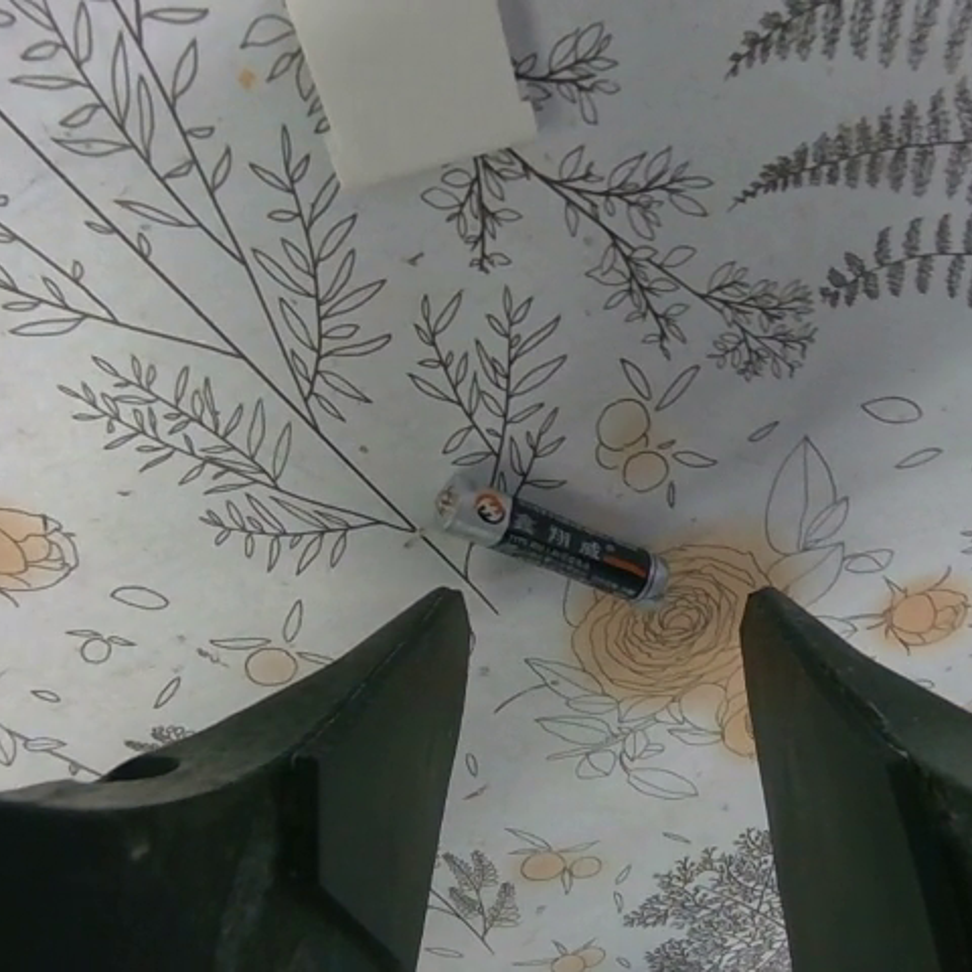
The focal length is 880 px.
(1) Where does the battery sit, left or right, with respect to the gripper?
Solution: left
